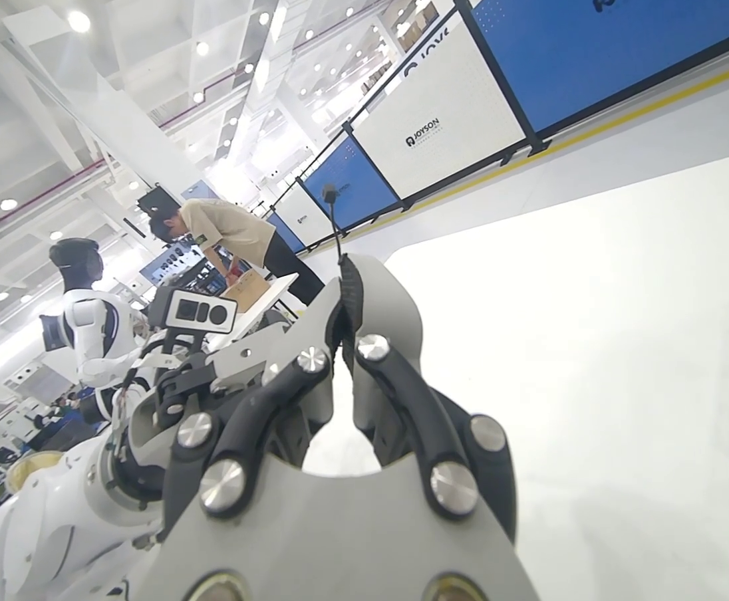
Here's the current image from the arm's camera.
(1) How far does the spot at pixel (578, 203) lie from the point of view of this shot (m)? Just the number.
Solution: 0.41
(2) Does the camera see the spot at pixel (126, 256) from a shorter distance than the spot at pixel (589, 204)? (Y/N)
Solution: N
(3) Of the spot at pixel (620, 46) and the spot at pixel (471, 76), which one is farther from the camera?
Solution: spot at pixel (471, 76)
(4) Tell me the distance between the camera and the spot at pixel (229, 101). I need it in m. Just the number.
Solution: 5.27
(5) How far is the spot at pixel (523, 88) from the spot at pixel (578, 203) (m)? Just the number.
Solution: 2.09
